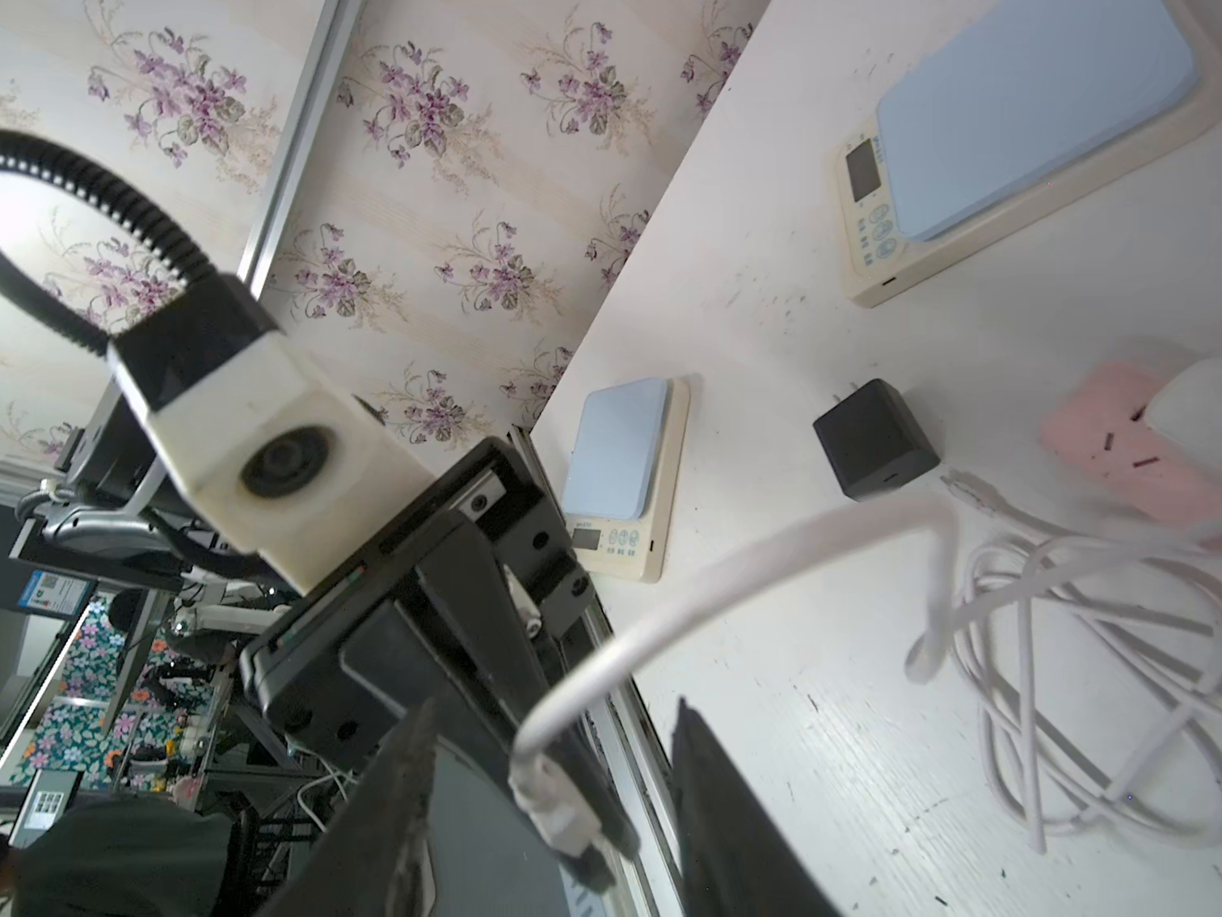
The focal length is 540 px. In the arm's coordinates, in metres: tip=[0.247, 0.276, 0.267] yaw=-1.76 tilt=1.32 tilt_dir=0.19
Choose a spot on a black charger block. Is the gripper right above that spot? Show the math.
Black charger block: at (874, 443)
Spot straight below the gripper: (1102, 821)
Error right in the image ≈ -0.013 m
Error up in the image ≈ 0.167 m
Image right, in the arm's axes = (cos(yaw), sin(yaw)) = (cos(-1.76), sin(-1.76)) = (-0.188, -0.982)
Image up, in the arm's axes = (-sin(yaw), cos(yaw)) = (0.982, -0.188)
Move = error right × image right + error up × image up = -0.013 × (-0.188, -0.982) + 0.167 × (0.982, -0.188) = (0.166, -0.019) m
Target = tip + move = (0.247, 0.276) + (0.166, -0.019) = (0.413, 0.257) m
Distance to move = √(0.166² + (-0.019)²) = 0.167 m
Lined up (within 0.02 m)? 0.167 ≥ 0.02, so no
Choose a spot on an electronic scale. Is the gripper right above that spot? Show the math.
Electronic scale: at (1085, 79)
Spot straight below the gripper: (1102, 821)
Error right in the image ≈ 0.144 m, ignoring height (the point only appears left of the landing spot because of the viewpoint)
Error up in the image ≈ 0.277 m
Image right, in the arm's axes = (cos(yaw), sin(yaw)) = (cos(-1.76), sin(-1.76)) = (-0.188, -0.982)
Image up, in the arm's axes = (-sin(yaw), cos(yaw)) = (0.982, -0.188)
Move = error right × image right + error up × image up = 0.144 × (-0.188, -0.982) + 0.277 × (0.982, -0.188) = (0.245, -0.193) m
Target = tip + move = (0.247, 0.276) + (0.245, -0.193) = (0.492, 0.083) m
Distance to move = √(0.245² + (-0.193)²) = 0.312 m
Lined up (within 0.02 m)? 0.312 ≥ 0.02, so no
